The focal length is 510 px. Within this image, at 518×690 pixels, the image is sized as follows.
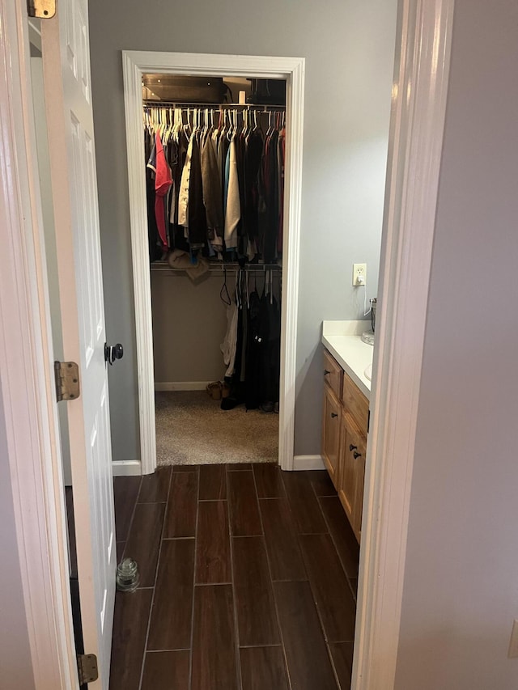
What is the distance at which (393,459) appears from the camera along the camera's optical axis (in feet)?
3.97

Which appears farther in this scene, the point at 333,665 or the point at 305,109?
the point at 305,109

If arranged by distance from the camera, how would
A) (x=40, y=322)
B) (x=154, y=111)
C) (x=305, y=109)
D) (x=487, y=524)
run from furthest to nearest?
(x=154, y=111)
(x=305, y=109)
(x=487, y=524)
(x=40, y=322)

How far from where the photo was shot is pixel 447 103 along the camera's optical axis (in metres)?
1.03

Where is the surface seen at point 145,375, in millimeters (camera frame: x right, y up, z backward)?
(-640, -173, -2875)

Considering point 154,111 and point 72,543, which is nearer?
point 72,543

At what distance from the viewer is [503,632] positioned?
53.2 inches

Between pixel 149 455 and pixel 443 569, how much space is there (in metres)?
2.02

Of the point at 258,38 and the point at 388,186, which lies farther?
the point at 258,38

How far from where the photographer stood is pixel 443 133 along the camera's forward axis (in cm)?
104

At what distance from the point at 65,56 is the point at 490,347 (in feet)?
3.87

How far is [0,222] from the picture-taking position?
0.97 m

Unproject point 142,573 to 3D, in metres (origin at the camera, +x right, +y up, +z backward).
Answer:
(-0.49, -0.97, -2.17)

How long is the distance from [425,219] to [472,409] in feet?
1.49

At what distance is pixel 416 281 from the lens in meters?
1.11

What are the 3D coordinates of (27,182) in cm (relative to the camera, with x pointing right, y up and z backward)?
(-46, 32, -100)

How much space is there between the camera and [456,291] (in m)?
1.12

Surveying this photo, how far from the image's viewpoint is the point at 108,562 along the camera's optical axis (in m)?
1.78

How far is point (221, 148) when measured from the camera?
3.53 metres

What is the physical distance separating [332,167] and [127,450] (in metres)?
1.95

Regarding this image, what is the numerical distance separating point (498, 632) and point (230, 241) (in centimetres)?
284

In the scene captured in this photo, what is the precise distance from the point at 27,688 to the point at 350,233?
2366 millimetres

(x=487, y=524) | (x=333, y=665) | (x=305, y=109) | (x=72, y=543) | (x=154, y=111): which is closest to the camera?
(x=487, y=524)
